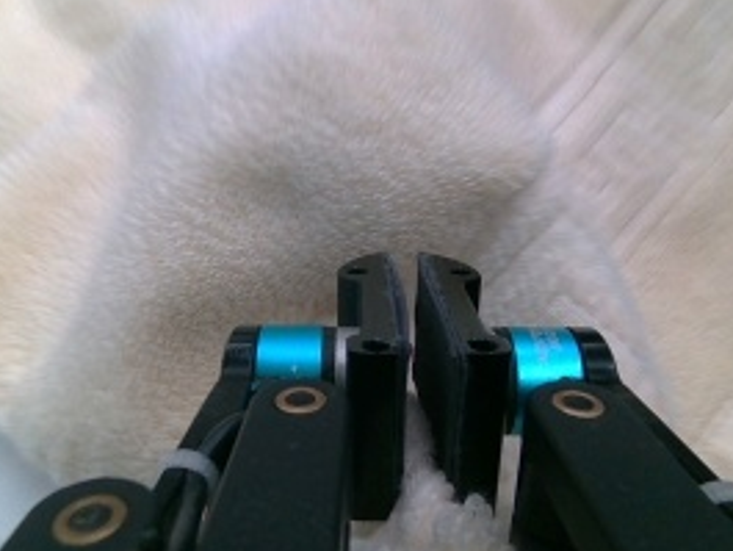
How far from the camera would you say the point at (87,73) is? Tell me briefly. Answer: About 206 millimeters from the camera.
please estimate depth for the point at (40,195)
Tell me briefly. Answer: Close to 167 millimeters.
Is the point at (78,170) or is the towel near (313,153) the farther one from the camera? Tell me briefly. Answer: The point at (78,170), I'd say.
Between the point at (87,73) and the towel near (313,153), what's the distance? Tell me briefly. Answer: About 126 millimeters apart.
How much distance separates the camera from the point at (396,461)? Tell me briefly. Answer: 85 millimeters, roughly.
What's the distance to the point at (360,239) from the camera position? Tell me briefly. Answer: It's roughly 135 millimeters from the lens.
In this picture, how far from the camera is the point at (313,87)? Tell me briefly. Answer: Roughly 129 millimeters from the viewpoint.
